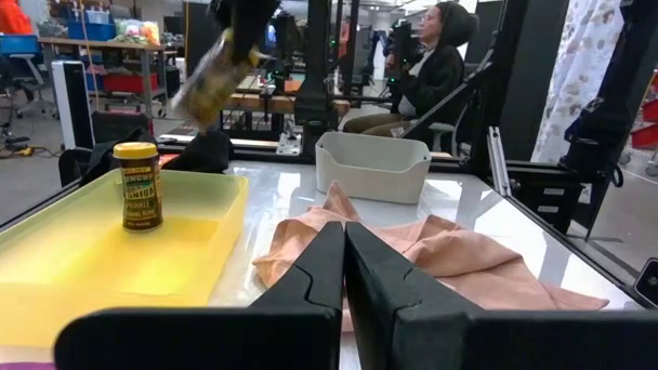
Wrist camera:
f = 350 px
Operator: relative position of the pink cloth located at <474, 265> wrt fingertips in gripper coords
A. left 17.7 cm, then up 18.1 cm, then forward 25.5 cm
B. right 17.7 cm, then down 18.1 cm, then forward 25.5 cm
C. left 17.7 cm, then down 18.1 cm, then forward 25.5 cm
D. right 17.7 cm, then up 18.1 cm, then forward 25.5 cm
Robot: B.
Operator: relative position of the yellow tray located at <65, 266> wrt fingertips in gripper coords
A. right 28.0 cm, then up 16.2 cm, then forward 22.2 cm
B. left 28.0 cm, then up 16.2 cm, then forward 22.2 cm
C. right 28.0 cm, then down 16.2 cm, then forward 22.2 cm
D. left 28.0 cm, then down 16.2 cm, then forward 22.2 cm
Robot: D.
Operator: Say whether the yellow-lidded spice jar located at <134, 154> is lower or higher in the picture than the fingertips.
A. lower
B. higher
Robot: B.
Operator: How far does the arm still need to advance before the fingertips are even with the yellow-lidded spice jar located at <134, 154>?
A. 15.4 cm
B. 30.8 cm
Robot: B.
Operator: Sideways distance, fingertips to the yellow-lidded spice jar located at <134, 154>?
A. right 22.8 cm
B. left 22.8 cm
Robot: B.
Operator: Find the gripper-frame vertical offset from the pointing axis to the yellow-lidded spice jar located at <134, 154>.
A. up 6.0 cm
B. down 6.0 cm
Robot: B.
